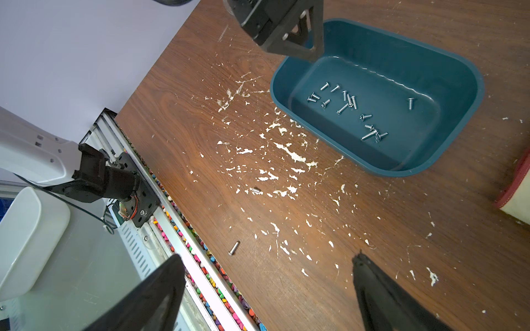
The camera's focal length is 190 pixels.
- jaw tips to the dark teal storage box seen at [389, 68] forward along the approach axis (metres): 0.260
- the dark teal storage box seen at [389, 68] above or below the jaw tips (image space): above
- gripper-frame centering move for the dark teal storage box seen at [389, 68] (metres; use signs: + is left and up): (-0.190, 0.079)
